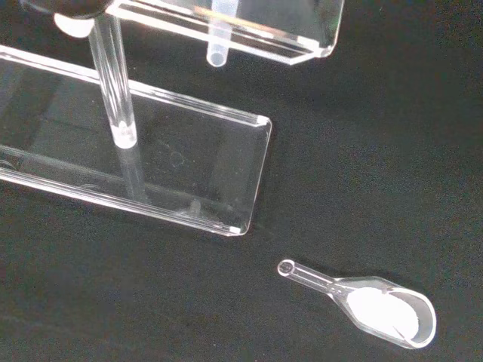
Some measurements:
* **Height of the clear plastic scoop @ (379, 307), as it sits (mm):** 15
